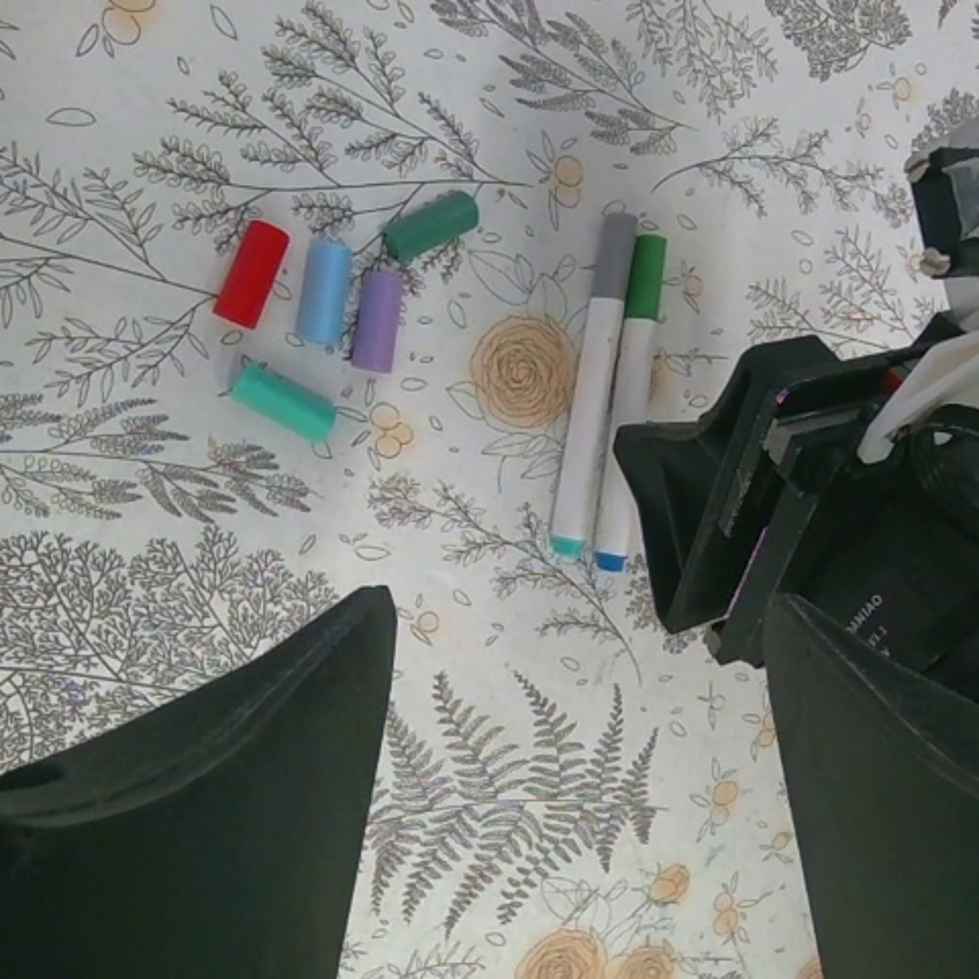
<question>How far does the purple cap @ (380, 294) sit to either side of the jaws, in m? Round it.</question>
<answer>0.07 m to the left</answer>
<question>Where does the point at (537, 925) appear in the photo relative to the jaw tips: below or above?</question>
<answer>Below</answer>
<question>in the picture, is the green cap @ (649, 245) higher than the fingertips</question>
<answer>Yes</answer>
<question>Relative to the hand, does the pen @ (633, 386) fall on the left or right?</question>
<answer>Right</answer>
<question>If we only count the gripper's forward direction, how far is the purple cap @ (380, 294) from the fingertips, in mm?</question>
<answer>Approximately 143 mm</answer>
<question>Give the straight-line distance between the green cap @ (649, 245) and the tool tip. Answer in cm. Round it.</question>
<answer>Approximately 20 cm</answer>
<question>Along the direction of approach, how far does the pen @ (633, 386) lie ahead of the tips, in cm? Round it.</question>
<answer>Approximately 15 cm</answer>
